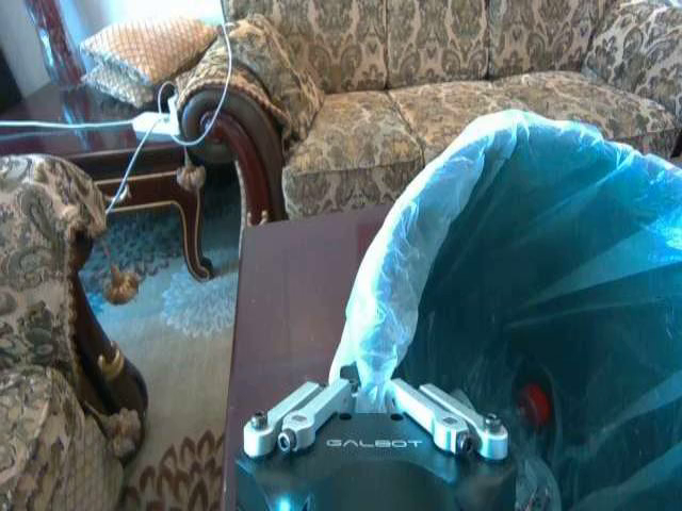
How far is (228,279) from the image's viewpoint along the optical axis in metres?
1.515

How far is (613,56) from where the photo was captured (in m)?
1.672

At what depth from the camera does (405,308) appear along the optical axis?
20.0 cm

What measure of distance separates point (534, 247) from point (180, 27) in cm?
167.4

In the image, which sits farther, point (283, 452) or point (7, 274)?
point (7, 274)

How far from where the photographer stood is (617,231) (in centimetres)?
25.9

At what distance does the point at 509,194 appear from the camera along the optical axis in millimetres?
260

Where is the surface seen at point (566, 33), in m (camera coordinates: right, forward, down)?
(1.107, 1.736, -0.846)

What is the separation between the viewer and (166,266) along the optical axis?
1.610 m

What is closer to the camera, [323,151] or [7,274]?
[7,274]

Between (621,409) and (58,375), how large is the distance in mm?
895

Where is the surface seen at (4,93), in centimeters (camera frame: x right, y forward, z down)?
(-170.5, 172.7, -61.5)

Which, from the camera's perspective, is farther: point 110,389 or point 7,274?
point 110,389

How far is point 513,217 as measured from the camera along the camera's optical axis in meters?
0.273

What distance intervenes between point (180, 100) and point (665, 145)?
1.857m

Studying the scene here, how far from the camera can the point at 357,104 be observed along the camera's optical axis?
5.020ft

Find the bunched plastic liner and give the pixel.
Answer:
(448, 223)

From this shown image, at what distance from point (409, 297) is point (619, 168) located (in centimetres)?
17.3
